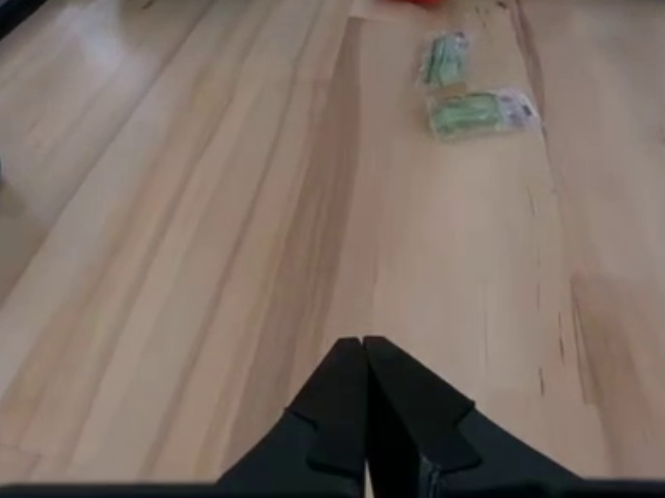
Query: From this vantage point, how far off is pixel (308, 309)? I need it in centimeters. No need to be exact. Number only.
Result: 25
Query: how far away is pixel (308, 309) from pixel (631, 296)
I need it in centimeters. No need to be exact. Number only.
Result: 15
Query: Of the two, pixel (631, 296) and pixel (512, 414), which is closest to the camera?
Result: pixel (512, 414)
